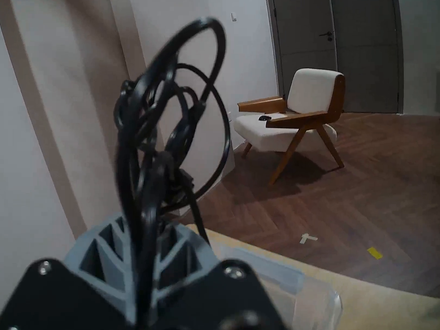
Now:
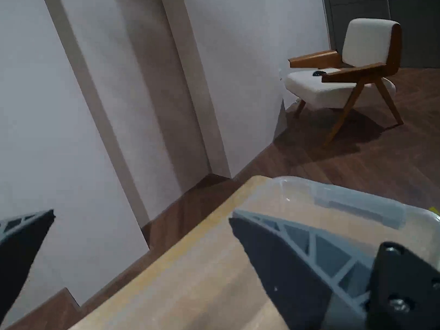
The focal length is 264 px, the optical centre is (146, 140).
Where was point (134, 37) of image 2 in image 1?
[91, 75]
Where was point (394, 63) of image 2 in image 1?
[336, 111]
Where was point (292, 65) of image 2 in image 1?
[241, 109]
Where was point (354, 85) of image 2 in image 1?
[296, 131]
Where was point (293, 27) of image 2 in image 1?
[244, 73]
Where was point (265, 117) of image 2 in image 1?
[214, 156]
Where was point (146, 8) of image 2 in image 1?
[105, 48]
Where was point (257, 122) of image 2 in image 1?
[206, 162]
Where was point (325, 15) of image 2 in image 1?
[275, 63]
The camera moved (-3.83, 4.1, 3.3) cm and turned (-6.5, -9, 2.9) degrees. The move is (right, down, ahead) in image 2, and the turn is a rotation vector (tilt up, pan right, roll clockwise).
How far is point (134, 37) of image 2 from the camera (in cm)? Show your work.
Same point in image 1: (91, 75)
Lens distortion: small
Without the rotation = (91, 75) rotated by (6.5, 9, -2.9) degrees = (128, 46)
Parallax in y = 46 - 37 = 9 px, too small to triangulate
Depth by eye: about 155.4 cm
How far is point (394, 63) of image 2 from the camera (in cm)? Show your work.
Same point in image 1: (336, 111)
Lens distortion: too large to triangulate
Depth by eye: about 157.2 cm
